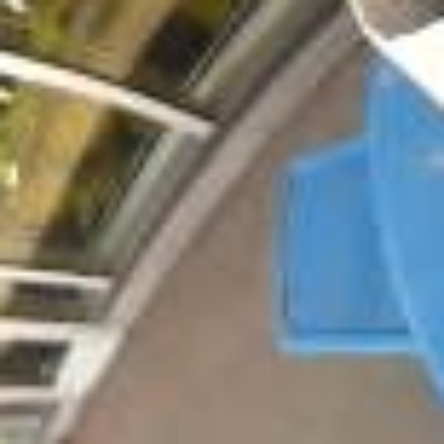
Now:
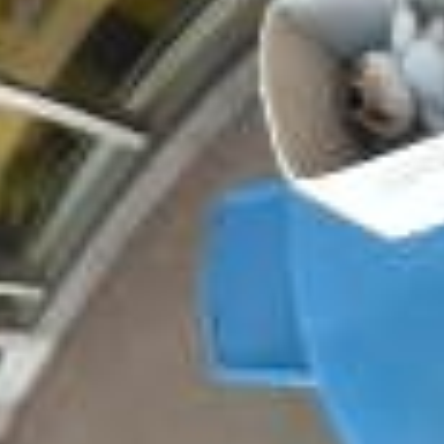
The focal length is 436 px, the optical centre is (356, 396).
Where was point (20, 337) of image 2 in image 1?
[88, 330]
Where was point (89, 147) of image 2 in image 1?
[157, 137]
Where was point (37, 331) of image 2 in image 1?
[105, 325]
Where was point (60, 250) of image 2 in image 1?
[130, 241]
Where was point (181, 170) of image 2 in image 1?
[245, 162]
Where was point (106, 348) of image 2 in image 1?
[174, 342]
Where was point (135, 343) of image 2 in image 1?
[202, 335]
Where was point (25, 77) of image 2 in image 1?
[96, 66]
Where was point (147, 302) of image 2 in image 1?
[214, 294]
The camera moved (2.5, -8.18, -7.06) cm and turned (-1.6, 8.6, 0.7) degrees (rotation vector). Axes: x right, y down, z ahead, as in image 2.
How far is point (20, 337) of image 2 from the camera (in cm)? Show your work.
Match in image 1: (88, 330)
Lens distortion: too large to triangulate
Depth ≈ 213.4 cm
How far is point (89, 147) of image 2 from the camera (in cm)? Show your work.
Match in image 1: (157, 137)
Lens distortion: too large to triangulate
Depth ≈ 150.2 cm
